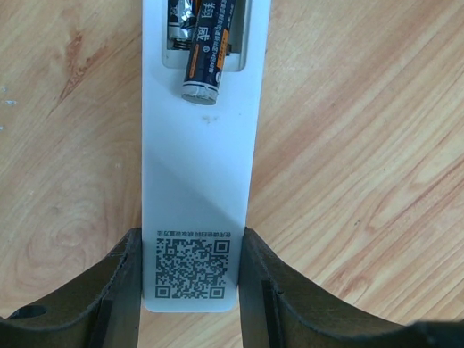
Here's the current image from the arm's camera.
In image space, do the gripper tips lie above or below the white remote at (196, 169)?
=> below
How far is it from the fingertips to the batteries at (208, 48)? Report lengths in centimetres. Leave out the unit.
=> 7.2
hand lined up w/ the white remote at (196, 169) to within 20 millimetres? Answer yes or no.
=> no
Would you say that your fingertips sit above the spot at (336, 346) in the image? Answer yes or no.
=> yes
